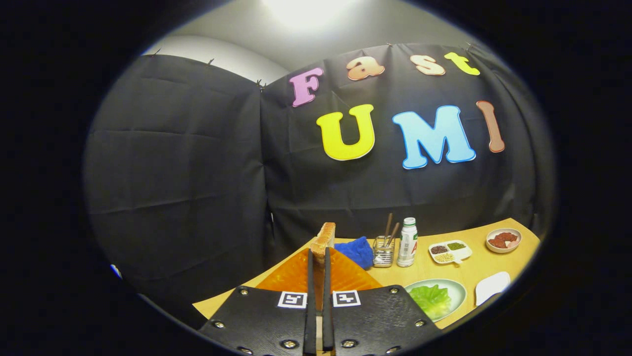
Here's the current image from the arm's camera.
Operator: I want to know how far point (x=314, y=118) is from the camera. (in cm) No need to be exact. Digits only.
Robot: 87
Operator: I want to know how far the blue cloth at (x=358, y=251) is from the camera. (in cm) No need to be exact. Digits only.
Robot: 51
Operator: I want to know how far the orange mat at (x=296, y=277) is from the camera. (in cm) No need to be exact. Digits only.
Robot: 9
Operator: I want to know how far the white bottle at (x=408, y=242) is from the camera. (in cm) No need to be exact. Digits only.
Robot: 40
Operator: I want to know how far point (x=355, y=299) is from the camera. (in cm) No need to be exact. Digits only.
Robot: 6
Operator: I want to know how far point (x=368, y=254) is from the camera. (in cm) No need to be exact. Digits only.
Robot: 47
